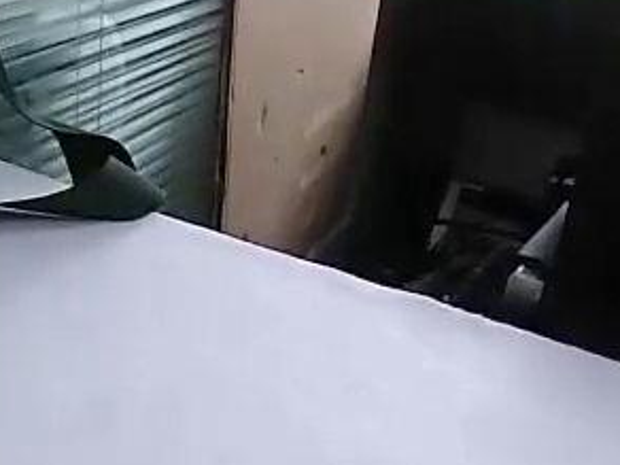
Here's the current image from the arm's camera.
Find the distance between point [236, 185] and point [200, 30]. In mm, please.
About 211 mm.
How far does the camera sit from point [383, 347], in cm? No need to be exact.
About 44 cm.
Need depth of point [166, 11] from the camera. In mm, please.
About 951 mm.
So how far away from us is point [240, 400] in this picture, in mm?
About 398 mm.
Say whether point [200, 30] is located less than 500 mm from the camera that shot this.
No.
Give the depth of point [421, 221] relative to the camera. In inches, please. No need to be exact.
About 73 in.
